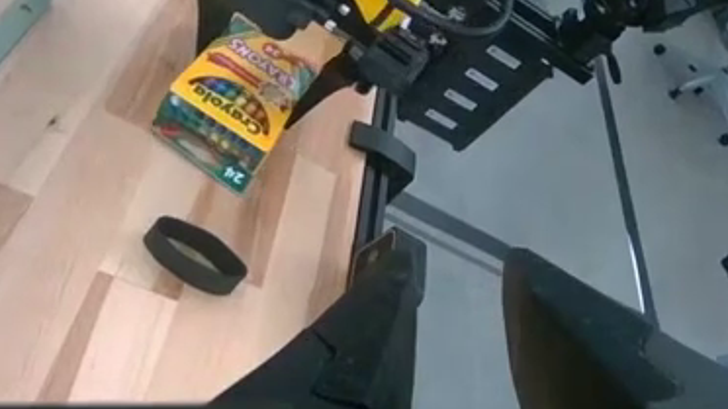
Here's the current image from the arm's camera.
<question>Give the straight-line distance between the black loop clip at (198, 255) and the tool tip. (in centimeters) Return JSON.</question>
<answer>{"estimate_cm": 28.3}</answer>
